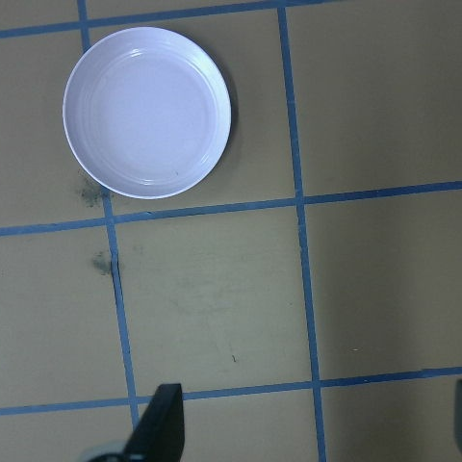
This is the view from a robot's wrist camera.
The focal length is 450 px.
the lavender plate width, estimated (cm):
19.8
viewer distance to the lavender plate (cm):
54.5
